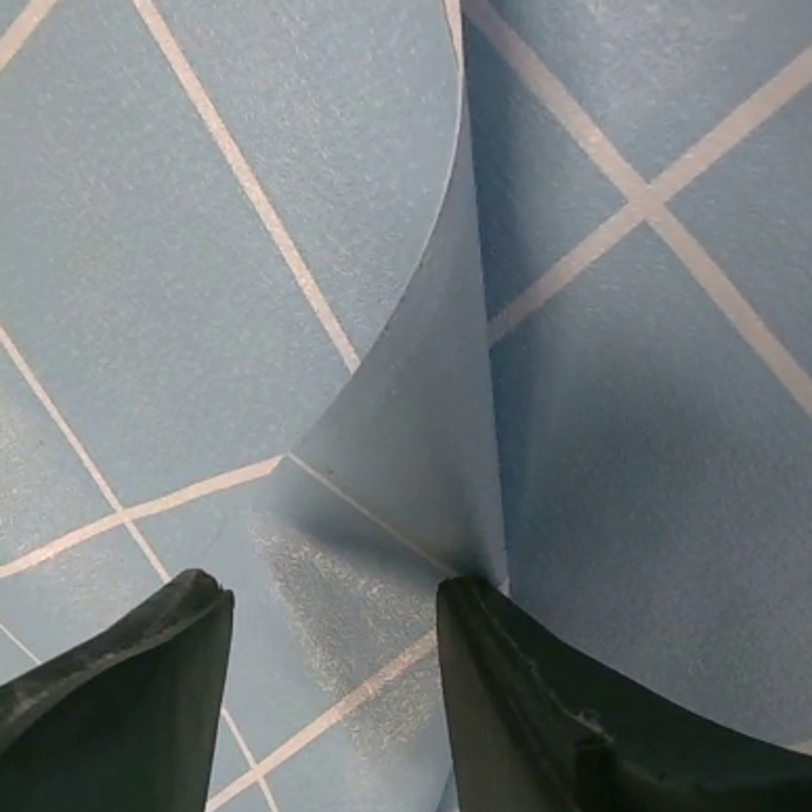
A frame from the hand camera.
fingertips—the cloth @ [131, 286] distance?
[A] 14.5 cm [B] 6.8 cm [C] 3.2 cm
Answer: [B] 6.8 cm
